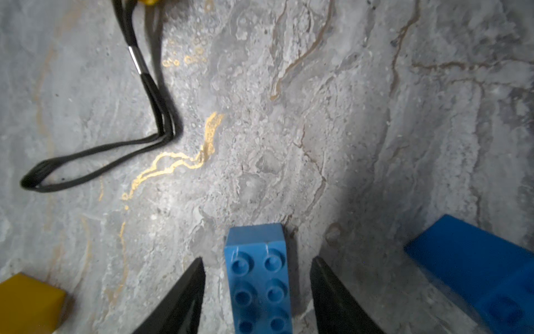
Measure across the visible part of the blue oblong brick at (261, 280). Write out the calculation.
Real size ≈ 3.1 cm
Endpoints: (228, 283), (288, 278)
Size in pixels = √((288 − 228)² + (283 − 278)²) = 60 px
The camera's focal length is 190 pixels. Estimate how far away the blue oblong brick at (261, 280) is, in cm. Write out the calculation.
Distance = focal length × real size ÷ size in pixels = 190 × 3.1 ÷ 60 = 9.8 cm
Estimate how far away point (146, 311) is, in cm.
12.2
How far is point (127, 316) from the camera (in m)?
0.123
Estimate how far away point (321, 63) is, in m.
0.099
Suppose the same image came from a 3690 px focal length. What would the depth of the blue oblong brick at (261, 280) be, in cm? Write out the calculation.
Distance = focal length × real size ÷ size in pixels = 3690 × 3.1 ÷ 60 = 190.7 cm
